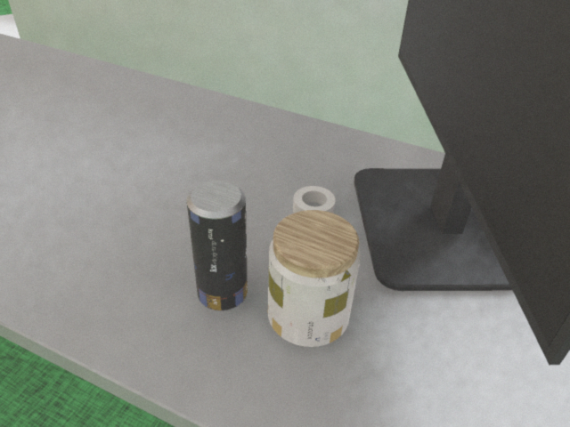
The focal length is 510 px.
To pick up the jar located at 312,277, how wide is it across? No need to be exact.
79 mm
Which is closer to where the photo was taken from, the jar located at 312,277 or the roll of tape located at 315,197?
the jar
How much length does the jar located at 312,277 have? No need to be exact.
130 mm
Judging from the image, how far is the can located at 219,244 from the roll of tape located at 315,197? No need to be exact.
230 mm
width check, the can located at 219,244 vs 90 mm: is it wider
no
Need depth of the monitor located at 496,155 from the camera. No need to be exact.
455 mm
